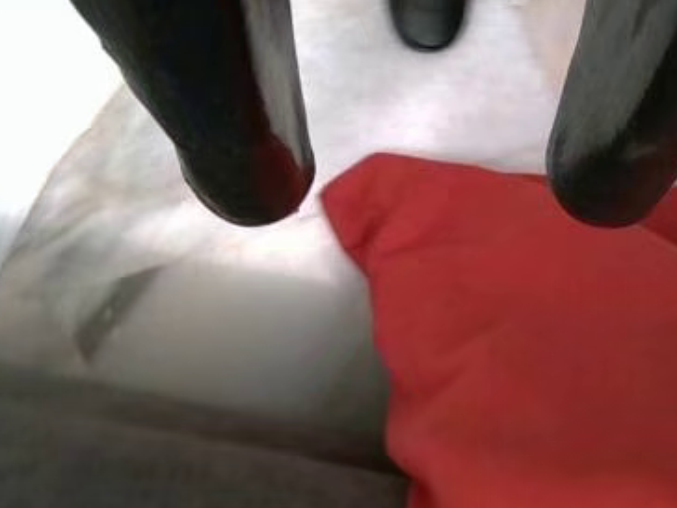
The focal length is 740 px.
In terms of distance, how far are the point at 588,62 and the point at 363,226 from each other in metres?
0.52

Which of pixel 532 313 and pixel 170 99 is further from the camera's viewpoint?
pixel 532 313

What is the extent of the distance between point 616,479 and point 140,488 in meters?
0.22

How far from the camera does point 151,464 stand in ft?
1.19

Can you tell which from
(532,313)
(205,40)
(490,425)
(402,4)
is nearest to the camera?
(205,40)

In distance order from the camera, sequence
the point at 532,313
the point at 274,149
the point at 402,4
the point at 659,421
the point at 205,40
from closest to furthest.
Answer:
the point at 205,40 → the point at 274,149 → the point at 659,421 → the point at 532,313 → the point at 402,4

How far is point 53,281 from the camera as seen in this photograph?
65.0cm

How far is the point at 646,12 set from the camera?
0.07 m

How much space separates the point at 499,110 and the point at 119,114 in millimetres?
315

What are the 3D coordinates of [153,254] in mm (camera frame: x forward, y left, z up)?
(648, 155, 0)

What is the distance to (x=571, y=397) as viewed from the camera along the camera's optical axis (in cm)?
24.5

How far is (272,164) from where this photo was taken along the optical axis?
0.09 meters

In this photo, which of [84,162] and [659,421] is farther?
[84,162]

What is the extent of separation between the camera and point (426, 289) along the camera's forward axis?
0.43 metres

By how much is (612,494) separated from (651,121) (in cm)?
14.7

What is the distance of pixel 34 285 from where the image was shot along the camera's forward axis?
25.62 inches

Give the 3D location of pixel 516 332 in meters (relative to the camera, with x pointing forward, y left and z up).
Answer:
(0.313, -0.077, -0.034)

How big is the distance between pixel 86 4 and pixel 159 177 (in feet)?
1.93

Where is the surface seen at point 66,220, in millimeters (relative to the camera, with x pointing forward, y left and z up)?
(642, 224, 28)

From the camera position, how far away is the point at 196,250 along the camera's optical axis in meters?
0.65

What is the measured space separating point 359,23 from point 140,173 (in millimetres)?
221

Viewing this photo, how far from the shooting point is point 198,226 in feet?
2.11

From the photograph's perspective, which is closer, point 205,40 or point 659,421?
point 205,40
